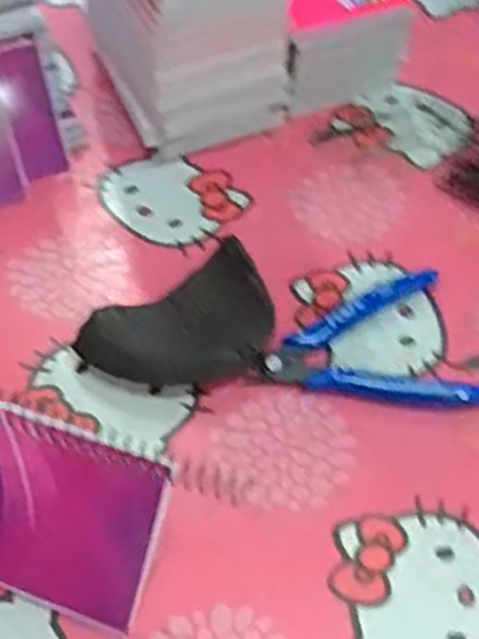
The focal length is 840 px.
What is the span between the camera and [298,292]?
0.467 m

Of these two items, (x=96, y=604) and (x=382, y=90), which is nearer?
(x=96, y=604)

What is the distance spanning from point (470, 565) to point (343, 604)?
0.060m

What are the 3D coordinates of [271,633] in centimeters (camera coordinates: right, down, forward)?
(1.4, 13.3, 35.0)

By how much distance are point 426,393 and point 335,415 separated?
4.6 centimetres

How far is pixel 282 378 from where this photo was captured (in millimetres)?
427

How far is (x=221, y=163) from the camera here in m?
0.531

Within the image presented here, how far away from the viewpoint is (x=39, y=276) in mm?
468

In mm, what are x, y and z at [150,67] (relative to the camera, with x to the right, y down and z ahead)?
(-48, -135, 464)

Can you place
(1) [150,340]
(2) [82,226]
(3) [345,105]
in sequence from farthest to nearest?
(3) [345,105], (2) [82,226], (1) [150,340]

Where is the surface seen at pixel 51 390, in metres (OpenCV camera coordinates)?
(-0.096, 0.036, 0.422)

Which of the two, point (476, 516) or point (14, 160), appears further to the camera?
point (14, 160)

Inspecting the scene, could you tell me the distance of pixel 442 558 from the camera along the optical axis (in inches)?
14.77

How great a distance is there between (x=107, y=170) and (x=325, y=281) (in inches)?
6.10

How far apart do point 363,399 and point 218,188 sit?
167 millimetres

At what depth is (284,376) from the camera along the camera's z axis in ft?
1.402

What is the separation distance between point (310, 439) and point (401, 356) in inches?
2.76

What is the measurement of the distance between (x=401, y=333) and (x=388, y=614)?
6.06 inches

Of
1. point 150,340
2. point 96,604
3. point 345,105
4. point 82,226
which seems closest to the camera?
point 96,604

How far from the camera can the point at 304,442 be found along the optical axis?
410mm

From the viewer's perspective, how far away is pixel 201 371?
42.5 cm

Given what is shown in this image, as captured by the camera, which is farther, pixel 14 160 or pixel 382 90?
pixel 382 90

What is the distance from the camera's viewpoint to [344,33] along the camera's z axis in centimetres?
51.7
